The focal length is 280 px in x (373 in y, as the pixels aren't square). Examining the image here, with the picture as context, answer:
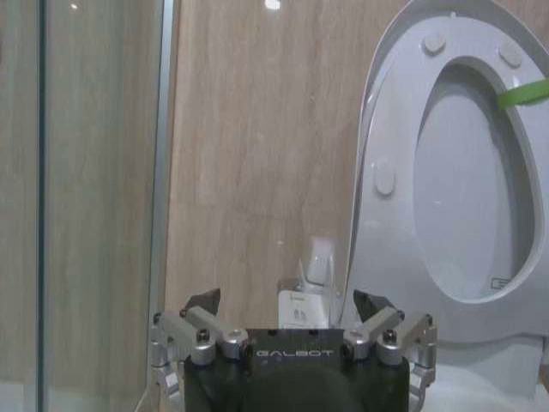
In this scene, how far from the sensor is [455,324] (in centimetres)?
44.3

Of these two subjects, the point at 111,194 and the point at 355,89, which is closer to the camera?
the point at 111,194

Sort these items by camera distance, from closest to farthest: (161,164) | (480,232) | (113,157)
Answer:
(480,232) < (113,157) < (161,164)

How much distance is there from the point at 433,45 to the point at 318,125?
13.15 inches

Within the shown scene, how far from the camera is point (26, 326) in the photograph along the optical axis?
1.263ft

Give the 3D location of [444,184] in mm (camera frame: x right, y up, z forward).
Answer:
(303, 32, 497)

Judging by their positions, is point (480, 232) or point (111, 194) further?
point (111, 194)

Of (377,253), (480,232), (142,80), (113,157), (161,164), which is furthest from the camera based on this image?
(161,164)

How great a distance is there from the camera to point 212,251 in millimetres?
787

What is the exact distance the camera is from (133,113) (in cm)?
62.0

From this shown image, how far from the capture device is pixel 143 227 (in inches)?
28.43

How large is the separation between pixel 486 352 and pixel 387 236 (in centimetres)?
24.5

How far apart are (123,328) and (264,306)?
365 mm

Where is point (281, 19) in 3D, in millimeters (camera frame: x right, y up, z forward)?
(14, 369, 723)

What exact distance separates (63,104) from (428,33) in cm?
58.7

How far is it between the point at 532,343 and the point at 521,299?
7.3cm

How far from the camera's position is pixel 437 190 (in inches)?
19.53

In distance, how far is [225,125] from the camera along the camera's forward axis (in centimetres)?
76.0

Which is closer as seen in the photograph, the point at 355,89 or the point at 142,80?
the point at 142,80

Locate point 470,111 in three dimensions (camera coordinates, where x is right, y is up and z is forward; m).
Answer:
(0.352, 0.132, 0.500)

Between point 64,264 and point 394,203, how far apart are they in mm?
523

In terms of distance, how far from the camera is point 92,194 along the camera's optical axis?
50.0 cm

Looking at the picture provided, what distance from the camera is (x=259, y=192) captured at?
780 millimetres
